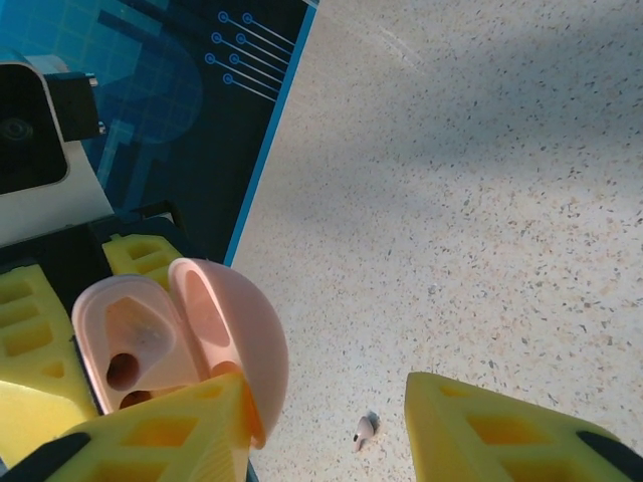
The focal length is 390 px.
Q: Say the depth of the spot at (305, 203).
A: I'd say 51.9cm.
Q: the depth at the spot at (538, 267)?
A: I'd say 23.9cm.
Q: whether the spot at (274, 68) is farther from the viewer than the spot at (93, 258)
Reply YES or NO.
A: YES
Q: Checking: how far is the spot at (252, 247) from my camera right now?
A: Estimated at 63.9cm.
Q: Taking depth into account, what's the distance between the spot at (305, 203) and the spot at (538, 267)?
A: About 32.7cm.
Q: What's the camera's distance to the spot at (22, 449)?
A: Maybe 10.0cm.
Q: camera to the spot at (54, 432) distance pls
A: 9.2cm or so.
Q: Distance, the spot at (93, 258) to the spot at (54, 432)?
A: Around 7.8cm.
